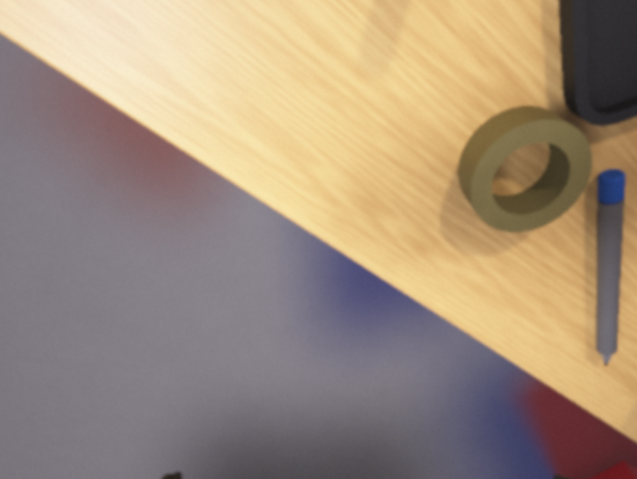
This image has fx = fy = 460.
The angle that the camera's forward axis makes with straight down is 31 deg.
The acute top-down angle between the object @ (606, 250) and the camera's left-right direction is 71 deg.
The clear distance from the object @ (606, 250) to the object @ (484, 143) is 14mm.
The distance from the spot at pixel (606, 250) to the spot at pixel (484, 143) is 92mm.
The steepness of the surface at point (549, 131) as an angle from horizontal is 0 deg.
